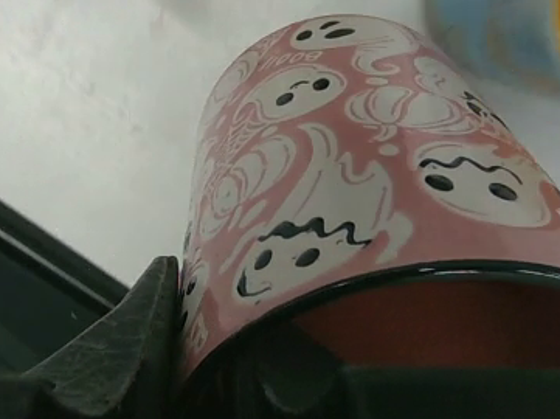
1. In this image, is the point at x=453, y=227 over 5 cm away from the camera? Answer yes or no.
yes
2. What's the camera's distance to the point at x=109, y=233 (centimeters)?
32.6 cm
3. I wonder if the point at x=222, y=149 is further away from the camera than the point at x=69, y=207. Answer yes or no.
no
4. closer to camera: the point at x=160, y=300 or the point at x=84, y=126?
the point at x=160, y=300
5. Roughly how far is the point at x=453, y=227 from the point at x=109, y=233 in the actual scene (centimeters)?
26.4 cm
6. How far into the scene is the point at x=33, y=303, counting from the camera (centimeters)?
33.4 cm
